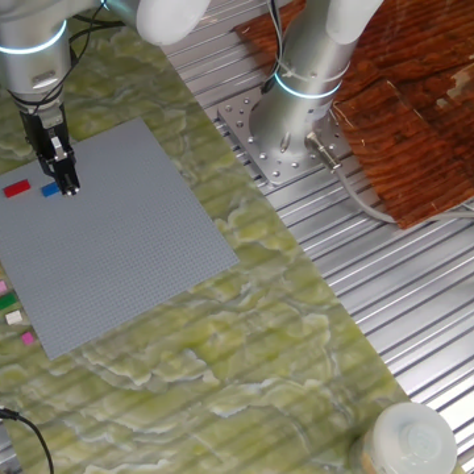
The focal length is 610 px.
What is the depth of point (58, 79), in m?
0.744
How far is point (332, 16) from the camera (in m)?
0.909
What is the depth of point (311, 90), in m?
1.065
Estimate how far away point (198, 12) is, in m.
0.655
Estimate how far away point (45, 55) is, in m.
0.701
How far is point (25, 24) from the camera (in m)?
0.647
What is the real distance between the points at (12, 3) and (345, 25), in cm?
54.0
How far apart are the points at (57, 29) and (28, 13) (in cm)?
5.2
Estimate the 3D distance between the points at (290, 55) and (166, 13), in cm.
47.3
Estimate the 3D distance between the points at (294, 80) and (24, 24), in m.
0.566
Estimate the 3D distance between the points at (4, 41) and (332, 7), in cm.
49.8
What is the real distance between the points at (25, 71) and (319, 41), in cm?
50.4
